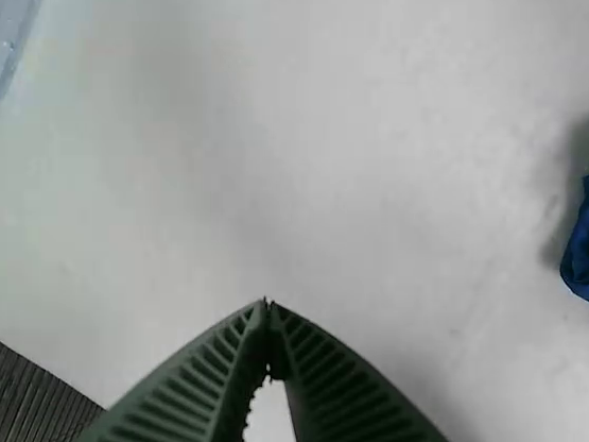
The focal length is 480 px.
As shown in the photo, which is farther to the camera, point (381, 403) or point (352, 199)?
point (352, 199)

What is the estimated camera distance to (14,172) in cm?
34.3

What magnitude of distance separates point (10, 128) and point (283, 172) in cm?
20.4

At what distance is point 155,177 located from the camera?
1.042 feet

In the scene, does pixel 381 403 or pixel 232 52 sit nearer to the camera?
pixel 381 403

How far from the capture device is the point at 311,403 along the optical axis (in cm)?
9.1

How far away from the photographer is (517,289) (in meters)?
0.265

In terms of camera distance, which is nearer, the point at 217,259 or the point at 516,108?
the point at 516,108

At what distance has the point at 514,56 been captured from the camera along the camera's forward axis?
26.7 centimetres

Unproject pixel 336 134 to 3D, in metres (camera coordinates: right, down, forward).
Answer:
(0.026, -0.052, 0.290)

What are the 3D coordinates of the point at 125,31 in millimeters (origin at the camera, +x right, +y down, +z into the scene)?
(-113, -126, 323)

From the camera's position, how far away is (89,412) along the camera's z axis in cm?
117.4

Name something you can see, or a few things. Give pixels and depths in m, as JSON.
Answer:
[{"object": "table", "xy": [276, 130], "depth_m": 0.299}]

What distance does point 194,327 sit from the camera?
311 millimetres

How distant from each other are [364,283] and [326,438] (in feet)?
0.676

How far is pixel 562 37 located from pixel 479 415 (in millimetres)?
213

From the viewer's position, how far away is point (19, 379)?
1.212 m

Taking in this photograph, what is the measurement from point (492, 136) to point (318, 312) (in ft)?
0.469
